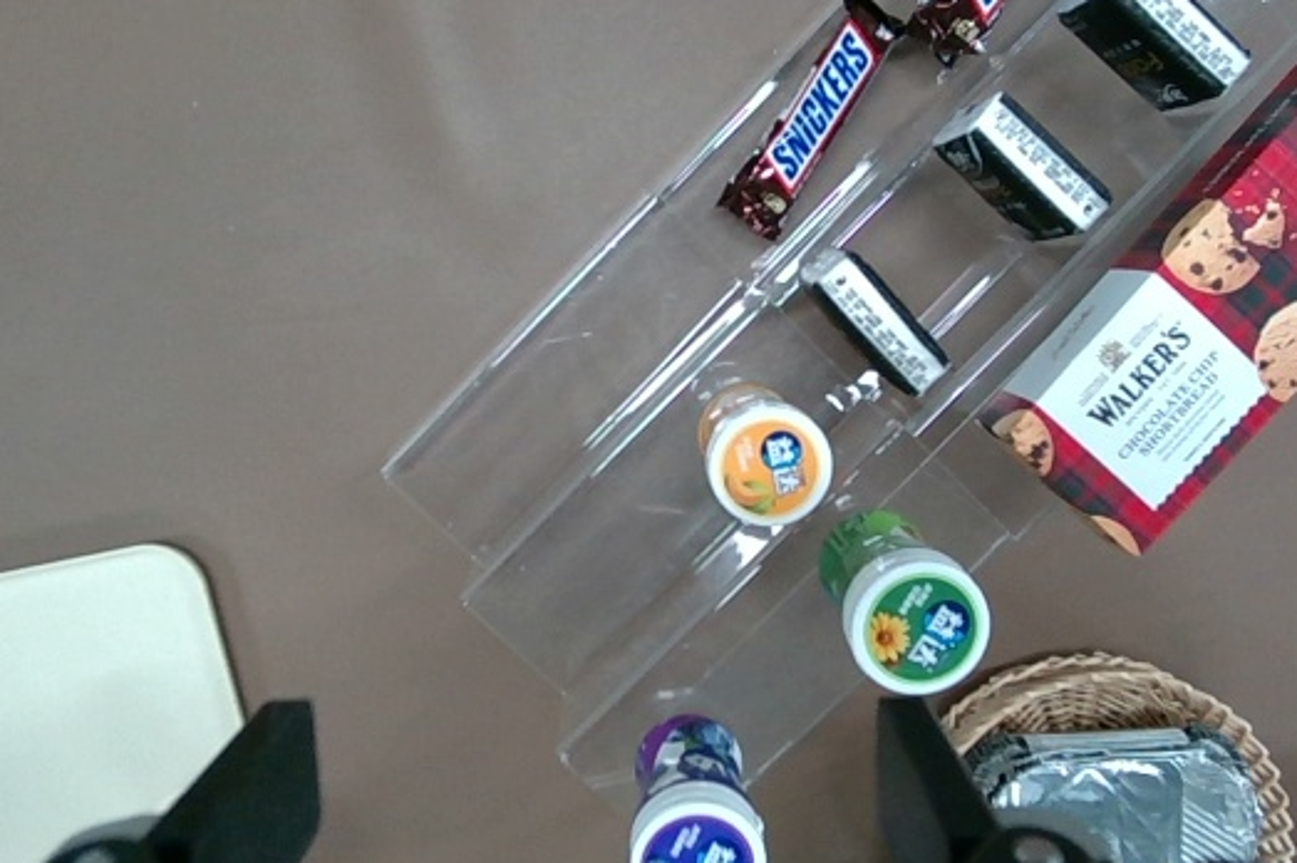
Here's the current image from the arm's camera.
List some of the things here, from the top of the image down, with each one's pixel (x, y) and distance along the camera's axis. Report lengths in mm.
chocolate bar: [1010, 159], 423 mm
chocolate bar: [864, 308], 434 mm

